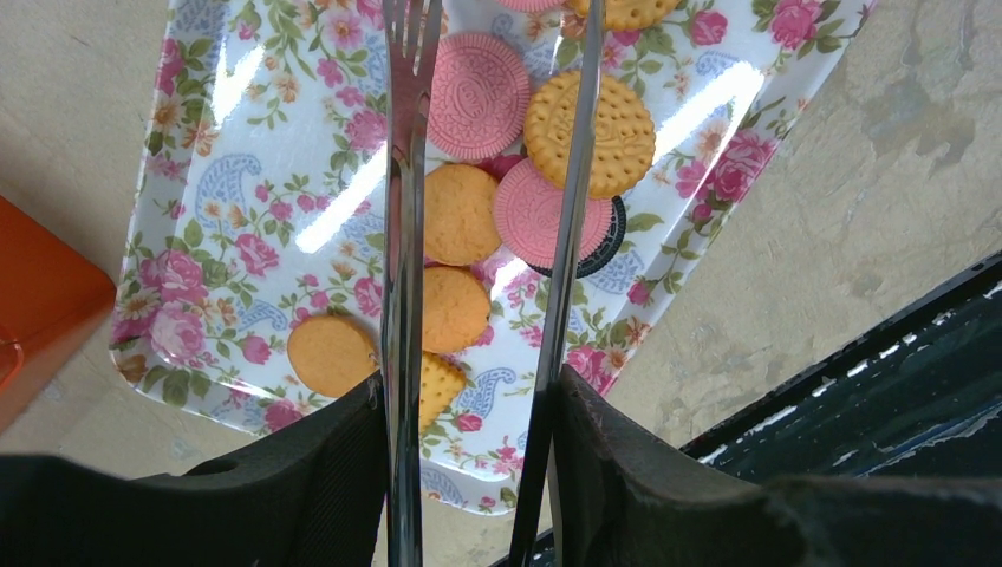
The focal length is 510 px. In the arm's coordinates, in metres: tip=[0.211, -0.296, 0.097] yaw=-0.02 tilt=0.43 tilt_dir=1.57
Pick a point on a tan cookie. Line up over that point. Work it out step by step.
Tan cookie: at (332, 351)
Spot straight below the gripper: (491, 273)
Gap right in the picture ≈ -0.073 m
Gap up in the picture ≈ -0.037 m
Picture right, in the arm's axes = (cos(yaw), sin(yaw)) = (cos(-0.02), sin(-0.02)) = (1.000, -0.020)
Picture up, in the arm's axes = (-sin(yaw), cos(yaw)) = (0.020, 1.000)
Move = gap right × picture right + gap up × picture up = -0.073 × (1.000, -0.020) + (-0.037) × (0.020, 1.000) = (-0.074, -0.036) m
New position = tip + move = (0.211, -0.296) + (-0.074, -0.036) = (0.137, -0.332) m
Length of the move = √((-0.074)² + (-0.036)²) = 0.082 m
Lined up before the move (within 0.02 m)? 0.082 ≥ 0.02, so no
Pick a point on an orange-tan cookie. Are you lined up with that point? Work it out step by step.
Orange-tan cookie: at (461, 188)
Spot straight below the gripper: (491, 273)
Gap right in the picture ≈ -0.012 m
Gap up in the picture ≈ 0.039 m
Picture right, in the arm's axes = (cos(yaw), sin(yaw)) = (cos(-0.02), sin(-0.02)) = (1.000, -0.020)
Picture up, in the arm's axes = (-sin(yaw), cos(yaw)) = (0.020, 1.000)
Move = gap right × picture right + gap up × picture up = -0.012 × (1.000, -0.020) + 0.039 × (0.020, 1.000) = (-0.011, 0.039) m
New position = tip + move = (0.211, -0.296) + (-0.011, 0.039) = (0.200, -0.257) m
Length of the move = √((-0.011)² + 0.039²) = 0.041 m
Lined up (within 0.02 m)? 0.041 ≥ 0.02, so no
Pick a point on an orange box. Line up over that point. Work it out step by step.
Orange box: at (57, 292)
Spot straight below the gripper: (491, 273)
Gap right in the picture ≈ -0.178 m
Gap up in the picture ≈ -0.003 m
Picture right, in the arm's axes = (cos(yaw), sin(yaw)) = (cos(-0.02), sin(-0.02)) = (1.000, -0.020)
Picture up, in the arm's axes = (-sin(yaw), cos(yaw)) = (0.020, 1.000)
Move = gap right × picture right + gap up × picture up = -0.178 × (1.000, -0.020) + (-0.003) × (0.020, 1.000) = (-0.178, 0.001) m
New position = tip + move = (0.211, -0.296) + (-0.178, 0.001) = (0.033, -0.295) m
Length of the move = √((-0.178)² + 0.001²) = 0.178 m
Lined up before the move (within 0.02 m)? 0.178 ≥ 0.02, so no
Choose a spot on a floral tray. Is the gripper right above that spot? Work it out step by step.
Floral tray: at (255, 247)
Spot straight below the gripper: (491, 273)
Gap right in the picture ≈ -0.102 m
Gap up in the picture ≈ 0.011 m
Picture right, in the arm's axes = (cos(yaw), sin(yaw)) = (cos(-0.02), sin(-0.02)) = (1.000, -0.020)
Picture up, in the arm's axes = (-sin(yaw), cos(yaw)) = (0.020, 1.000)
Move = gap right × picture right + gap up × picture up = -0.102 × (1.000, -0.020) + 0.011 × (0.020, 1.000) = (-0.102, 0.013) m
New position = tip + move = (0.211, -0.296) + (-0.102, 0.013) = (0.109, -0.283) m
Length of the move = √((-0.102)² + 0.013²) = 0.103 m
Lined up (within 0.02 m)? 0.103 ≥ 0.02, so no
